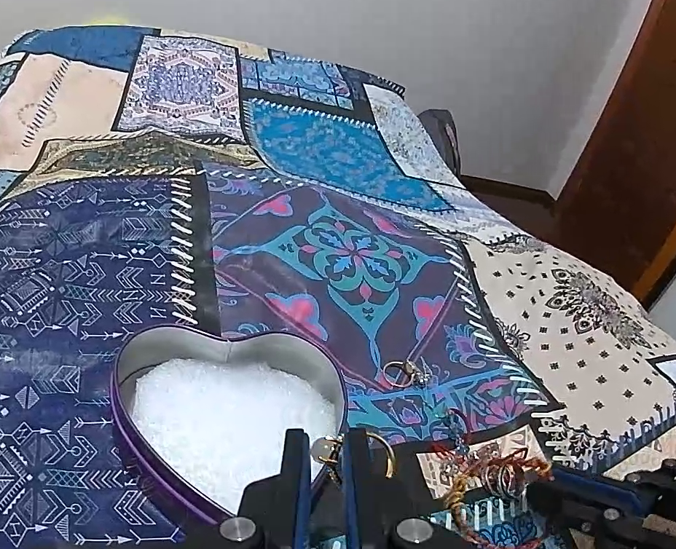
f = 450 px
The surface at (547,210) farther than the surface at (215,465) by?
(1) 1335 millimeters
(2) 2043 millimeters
(2)
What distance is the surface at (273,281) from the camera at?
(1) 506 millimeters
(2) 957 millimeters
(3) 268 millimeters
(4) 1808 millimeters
(3)
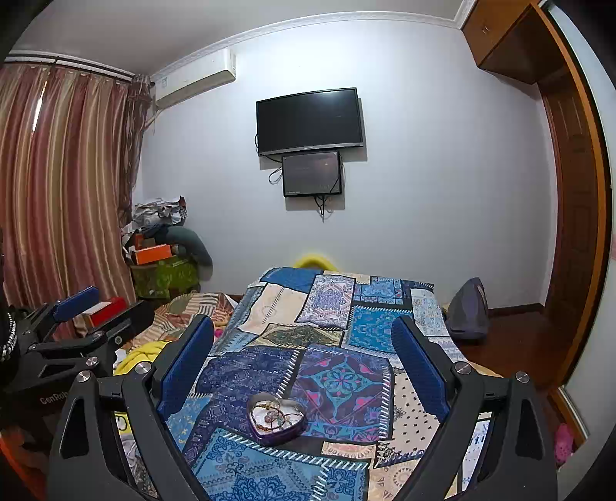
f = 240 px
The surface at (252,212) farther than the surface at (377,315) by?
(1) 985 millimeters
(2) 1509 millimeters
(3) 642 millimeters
(1)
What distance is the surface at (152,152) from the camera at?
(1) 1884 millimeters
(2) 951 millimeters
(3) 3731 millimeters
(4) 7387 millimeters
(1)
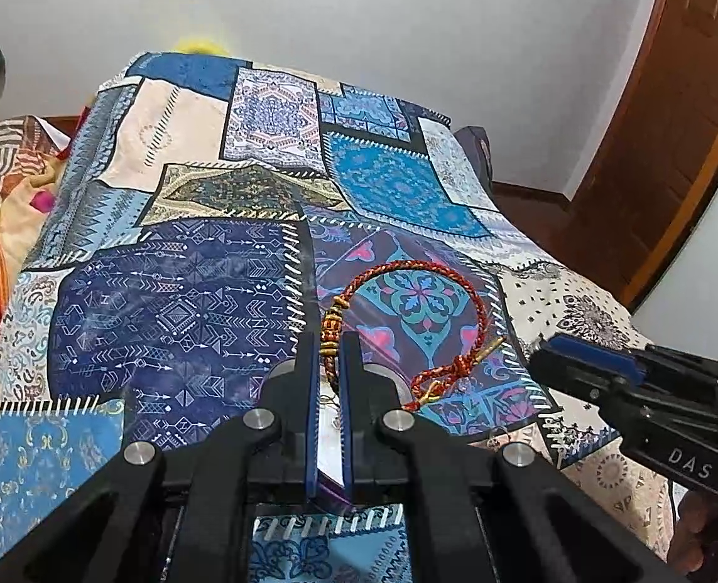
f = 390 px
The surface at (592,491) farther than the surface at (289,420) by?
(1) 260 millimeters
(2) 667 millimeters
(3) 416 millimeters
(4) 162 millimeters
(4)
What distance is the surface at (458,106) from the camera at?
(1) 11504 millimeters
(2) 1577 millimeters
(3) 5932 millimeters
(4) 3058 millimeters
(2)
